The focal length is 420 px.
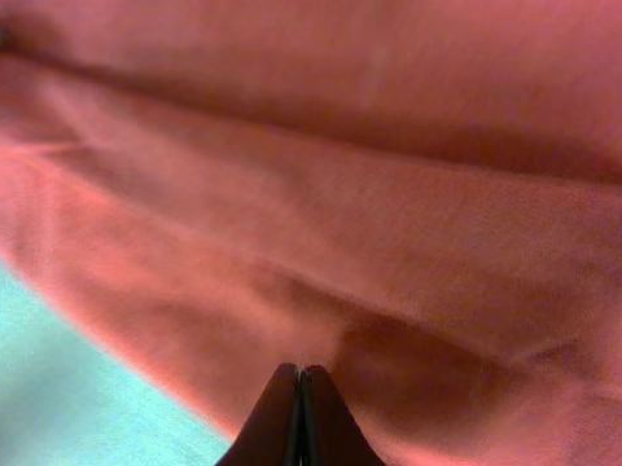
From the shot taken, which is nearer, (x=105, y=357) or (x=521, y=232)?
(x=521, y=232)

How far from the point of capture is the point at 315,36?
86 mm

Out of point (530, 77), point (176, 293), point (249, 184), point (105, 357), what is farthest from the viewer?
point (105, 357)

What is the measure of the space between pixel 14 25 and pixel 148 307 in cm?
10.0

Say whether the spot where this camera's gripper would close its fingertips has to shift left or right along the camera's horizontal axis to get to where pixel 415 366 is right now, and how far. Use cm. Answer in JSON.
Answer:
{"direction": "right", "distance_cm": 2.5}

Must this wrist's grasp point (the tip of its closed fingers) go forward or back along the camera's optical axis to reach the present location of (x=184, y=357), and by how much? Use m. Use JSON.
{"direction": "forward", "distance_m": 0.037}

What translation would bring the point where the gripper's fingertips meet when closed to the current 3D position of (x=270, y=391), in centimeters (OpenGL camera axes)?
(-0.5, 0.5, 1.7)

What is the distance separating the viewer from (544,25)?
0.221ft

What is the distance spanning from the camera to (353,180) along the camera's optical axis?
8.8 centimetres

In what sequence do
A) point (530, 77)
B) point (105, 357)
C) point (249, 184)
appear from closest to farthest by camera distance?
1. point (530, 77)
2. point (249, 184)
3. point (105, 357)

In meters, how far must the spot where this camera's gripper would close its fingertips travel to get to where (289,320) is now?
0.017

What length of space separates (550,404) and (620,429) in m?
0.011

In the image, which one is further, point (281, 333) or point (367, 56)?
point (281, 333)

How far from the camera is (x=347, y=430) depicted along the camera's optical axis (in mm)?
63

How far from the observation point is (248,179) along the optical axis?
0.100 metres

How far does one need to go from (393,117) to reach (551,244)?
36 millimetres

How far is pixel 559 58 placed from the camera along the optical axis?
0.068 meters

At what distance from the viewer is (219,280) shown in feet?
0.377

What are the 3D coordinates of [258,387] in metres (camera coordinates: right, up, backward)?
(-0.015, -0.044, -0.118)

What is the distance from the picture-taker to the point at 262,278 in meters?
0.107

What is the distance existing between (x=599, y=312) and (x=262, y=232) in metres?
0.069

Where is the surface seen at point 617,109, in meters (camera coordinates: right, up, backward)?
(0.047, 0.019, -0.066)

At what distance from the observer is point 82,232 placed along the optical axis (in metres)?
0.140

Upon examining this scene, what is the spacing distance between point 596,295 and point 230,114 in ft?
0.274

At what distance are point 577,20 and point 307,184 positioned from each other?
5.5 centimetres

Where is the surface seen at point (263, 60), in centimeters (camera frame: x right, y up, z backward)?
(-1.1, 3.9, -9.3)

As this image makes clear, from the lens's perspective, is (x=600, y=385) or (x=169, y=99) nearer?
(x=600, y=385)
